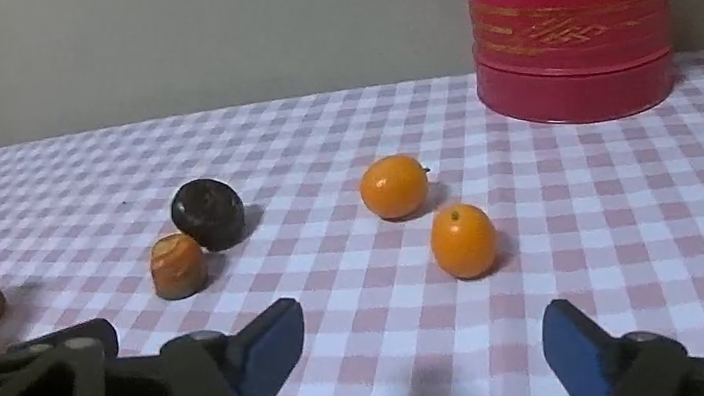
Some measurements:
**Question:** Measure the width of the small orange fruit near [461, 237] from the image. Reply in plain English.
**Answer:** Measured across, the small orange fruit near [461, 237] comes to 27 millimetres.

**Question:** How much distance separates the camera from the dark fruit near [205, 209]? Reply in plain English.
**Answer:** Along the camera's viewing axis, the dark fruit near [205, 209] is 293 millimetres out.

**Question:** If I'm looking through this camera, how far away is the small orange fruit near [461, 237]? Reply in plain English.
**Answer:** Along the camera's viewing axis, the small orange fruit near [461, 237] is 234 millimetres out.

